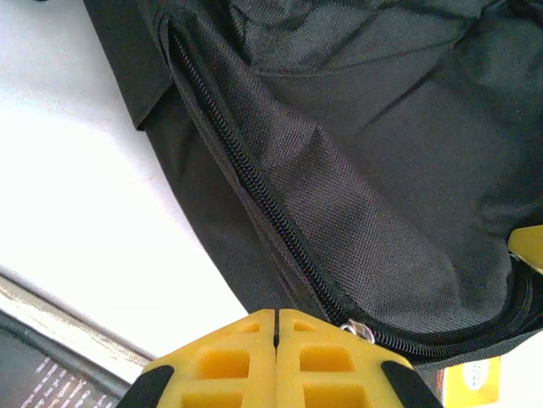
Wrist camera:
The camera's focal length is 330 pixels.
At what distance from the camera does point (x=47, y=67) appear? Depth: 221 millimetres.
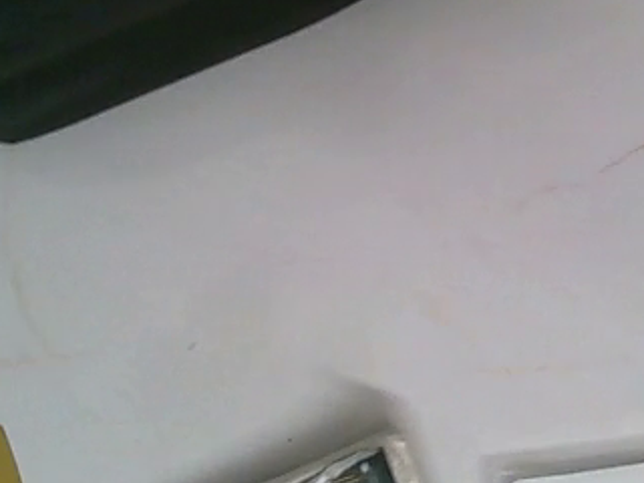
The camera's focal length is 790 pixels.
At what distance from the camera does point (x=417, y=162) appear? Depth: 314 millimetres.
